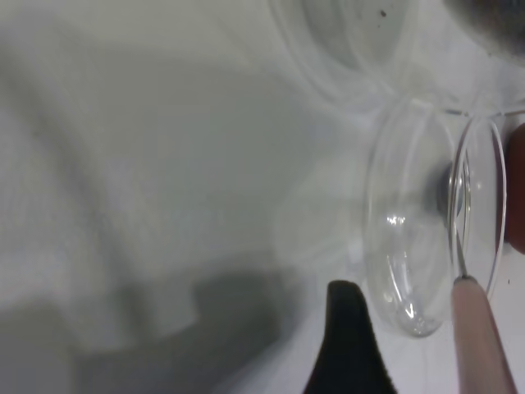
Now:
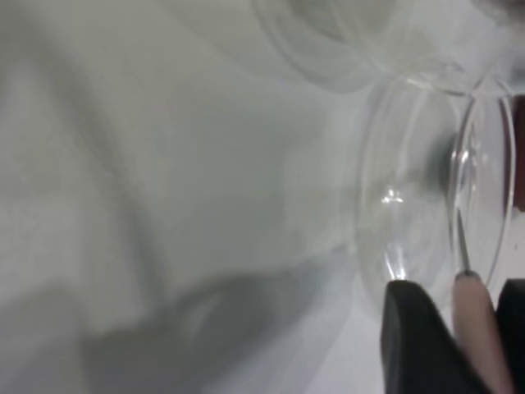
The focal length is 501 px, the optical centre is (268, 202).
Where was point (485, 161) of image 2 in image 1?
[478, 188]
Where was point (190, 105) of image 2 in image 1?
[229, 111]
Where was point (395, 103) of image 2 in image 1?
[399, 128]
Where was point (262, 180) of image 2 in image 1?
[285, 184]
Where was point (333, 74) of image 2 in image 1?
[346, 96]
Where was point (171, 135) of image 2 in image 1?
[213, 135]
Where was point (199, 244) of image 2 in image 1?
[231, 234]
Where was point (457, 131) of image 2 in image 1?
[452, 159]
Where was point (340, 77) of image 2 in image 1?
[353, 100]
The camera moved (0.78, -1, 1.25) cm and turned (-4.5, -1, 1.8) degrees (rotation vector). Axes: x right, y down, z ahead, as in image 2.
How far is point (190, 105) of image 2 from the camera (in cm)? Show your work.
Match in image 1: (229, 111)
Lens distortion: small
Corrected for the turn = (229, 111) rotated by (4.5, 1, -1.8) degrees = (234, 71)
Parallax in x = 234 - 190 = 44 px
Pixels from centre = 234 - 268 = -34 px
Depth = (focal length × move right - pixels from centre × move ahead) / parallax = (501 × 0.78 - (-34) × 1.25) / 44 = (390.78 - (-42.5)) / 44 = 433.28 / 44 = 9.8 cm
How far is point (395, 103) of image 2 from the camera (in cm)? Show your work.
Match in image 1: (399, 128)
Lens distortion: small
Corrected for the turn = (399, 128) rotated by (4.5, 1, -1.8) degrees = (407, 82)
Parallax in y = 82 - 103 = -21 px
Pixels from centre = 82 - 202 = -120 px
Depth = (focal length × move down - pixels from centre × move ahead) / parallax = (501 × (-1) - (-120) × 1.25) / (-21) = (-501 - (-150)) / (-21) = -351 / (-21) = 16.7 cm
